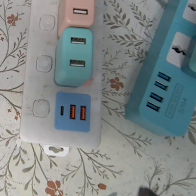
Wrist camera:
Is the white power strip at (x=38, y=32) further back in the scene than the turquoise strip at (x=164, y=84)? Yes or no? No
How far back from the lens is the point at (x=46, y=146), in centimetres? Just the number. 23.8
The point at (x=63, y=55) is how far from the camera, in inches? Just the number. 7.2
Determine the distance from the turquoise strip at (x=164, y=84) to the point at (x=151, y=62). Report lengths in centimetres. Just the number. 2.6
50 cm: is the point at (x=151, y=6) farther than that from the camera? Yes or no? No
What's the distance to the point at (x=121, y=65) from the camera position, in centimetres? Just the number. 28.0
